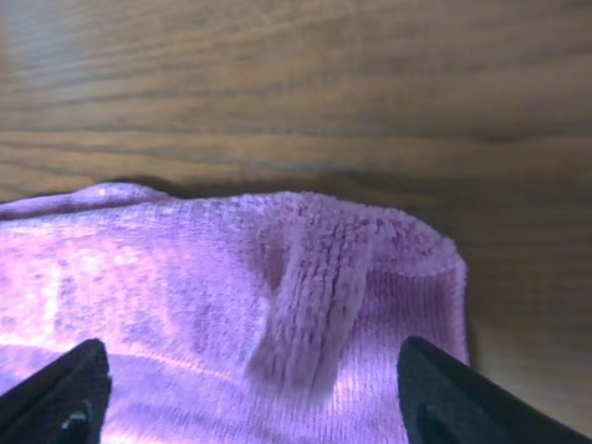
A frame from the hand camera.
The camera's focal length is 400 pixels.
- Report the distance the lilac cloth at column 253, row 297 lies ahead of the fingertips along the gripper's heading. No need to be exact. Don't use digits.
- Five centimetres.
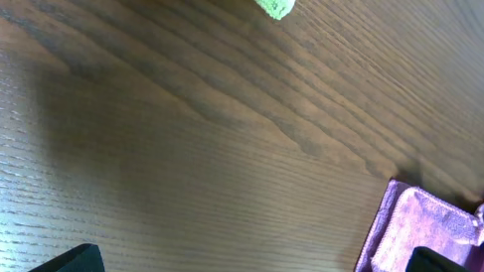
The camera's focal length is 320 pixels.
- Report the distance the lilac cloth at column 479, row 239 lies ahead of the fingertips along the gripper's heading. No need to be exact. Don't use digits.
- Twenty-three centimetres.
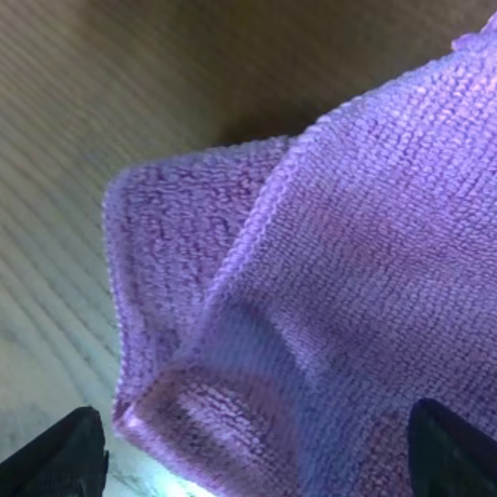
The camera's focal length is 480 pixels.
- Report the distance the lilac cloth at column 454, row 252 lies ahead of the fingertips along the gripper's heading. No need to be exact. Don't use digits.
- Three centimetres.
